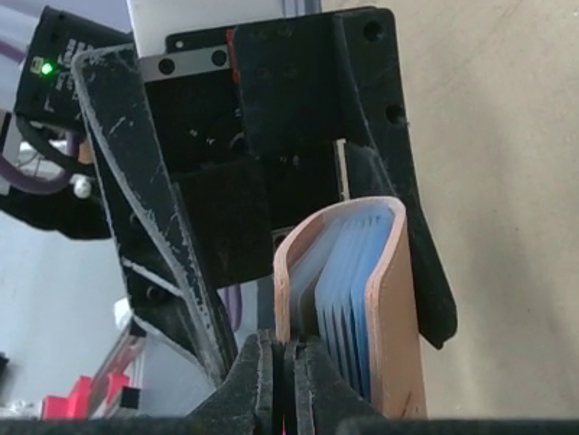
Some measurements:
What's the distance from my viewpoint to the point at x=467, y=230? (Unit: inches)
13.1

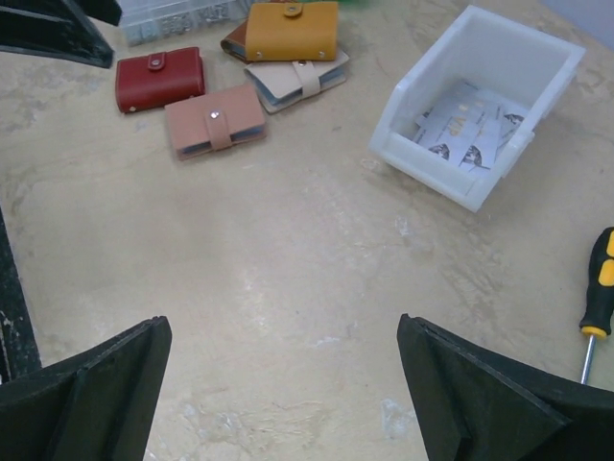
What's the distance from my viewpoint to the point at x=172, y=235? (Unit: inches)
16.6

